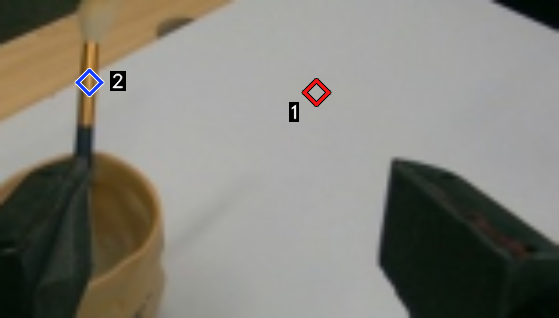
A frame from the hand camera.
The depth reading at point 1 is 40.0 centimeters.
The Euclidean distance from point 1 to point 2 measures 21.6 centimeters.
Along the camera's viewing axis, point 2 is 21.4 centimeters out.
